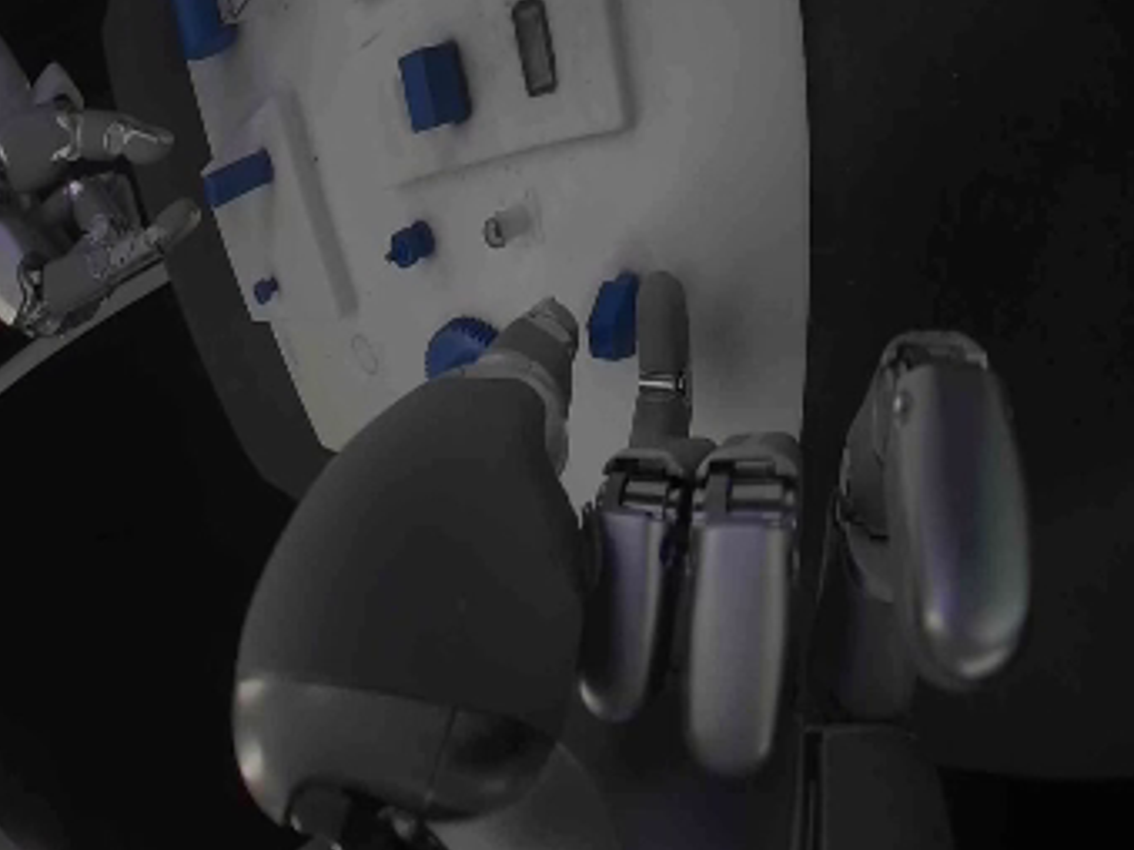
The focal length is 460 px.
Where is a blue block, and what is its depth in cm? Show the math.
Pixel: (433, 75)
Edge pixels: (424, 47), (444, 125)
Span in pixels = √((444 - 424)² + (125 - 47)²) = 81 px
Real span ≈ 2.2 cm
Depth = focal length · real span / span in pixels = 460 · 2.2 / 81 = 12.5 cm
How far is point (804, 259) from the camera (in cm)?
12.2
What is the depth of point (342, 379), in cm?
29.9
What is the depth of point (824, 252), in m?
0.124
